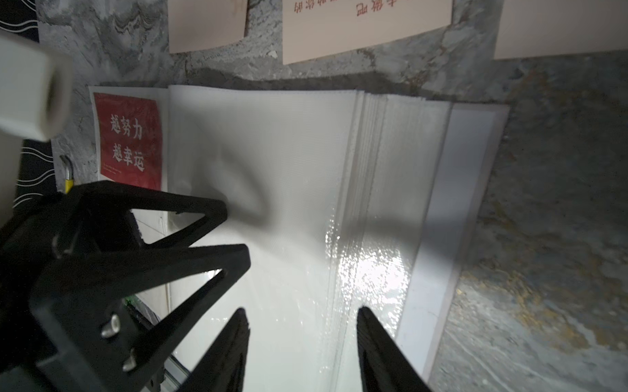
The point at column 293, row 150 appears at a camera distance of 13.7 cm.
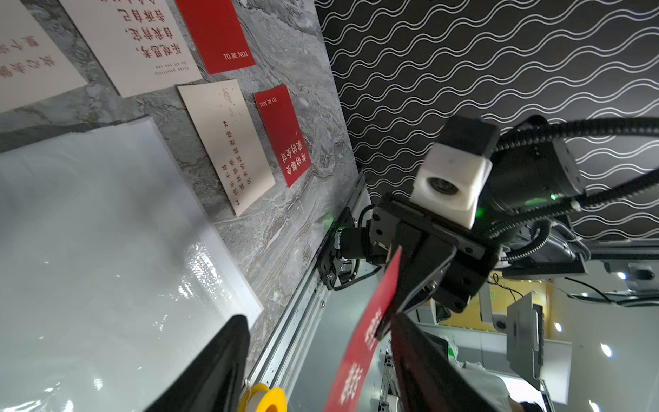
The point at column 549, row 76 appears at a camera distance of 49.6 cm.
